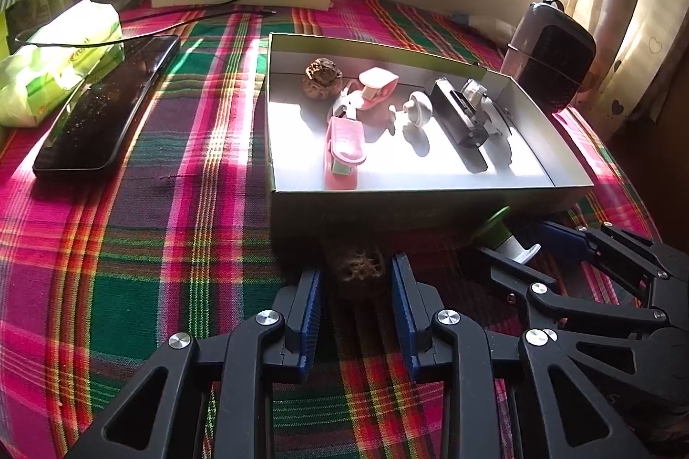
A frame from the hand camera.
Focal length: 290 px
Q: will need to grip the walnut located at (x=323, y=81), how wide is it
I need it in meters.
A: About 0.026 m.
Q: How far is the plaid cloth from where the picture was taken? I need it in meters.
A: About 0.111 m.
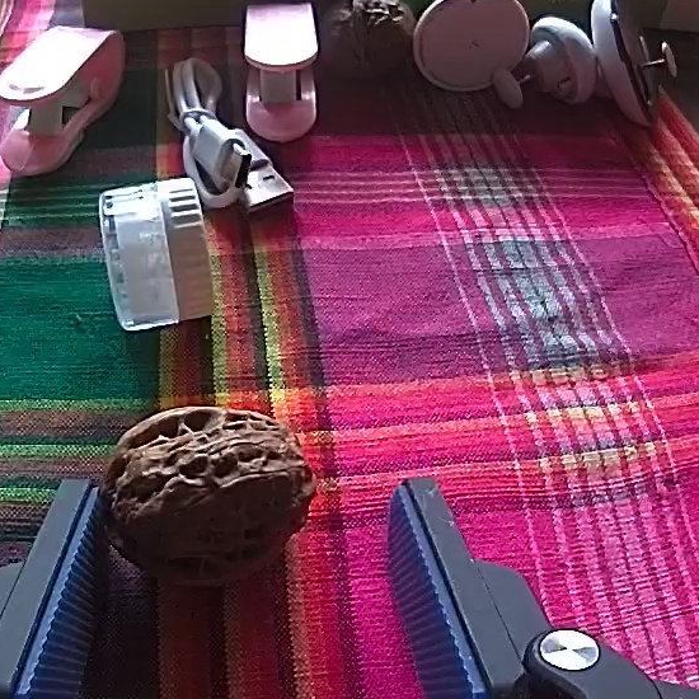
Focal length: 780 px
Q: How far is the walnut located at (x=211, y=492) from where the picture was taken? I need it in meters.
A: About 0.107 m.
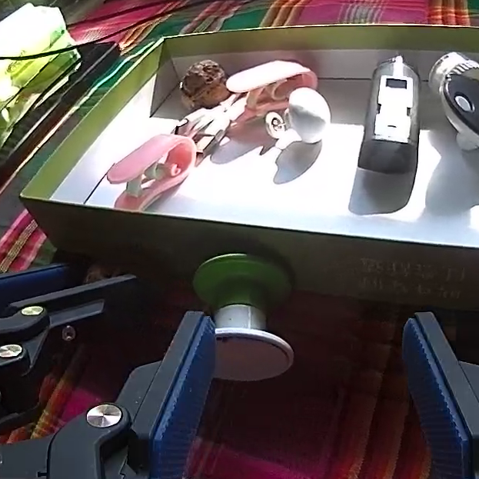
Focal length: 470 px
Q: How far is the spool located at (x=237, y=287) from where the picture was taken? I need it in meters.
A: About 0.148 m.
